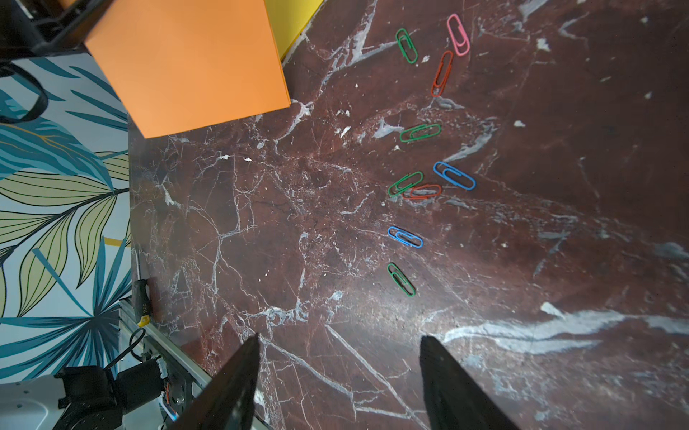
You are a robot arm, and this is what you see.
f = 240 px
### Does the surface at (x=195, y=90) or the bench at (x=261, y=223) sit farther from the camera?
the bench at (x=261, y=223)

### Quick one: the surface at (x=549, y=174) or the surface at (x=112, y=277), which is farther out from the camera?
the surface at (x=112, y=277)

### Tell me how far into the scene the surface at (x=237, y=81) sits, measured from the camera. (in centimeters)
~22.4 centimetres

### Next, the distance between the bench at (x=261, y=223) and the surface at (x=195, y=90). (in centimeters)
~13.9 centimetres

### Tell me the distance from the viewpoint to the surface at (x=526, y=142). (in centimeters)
~14.1 centimetres

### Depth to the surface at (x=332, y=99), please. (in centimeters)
~22.1 centimetres

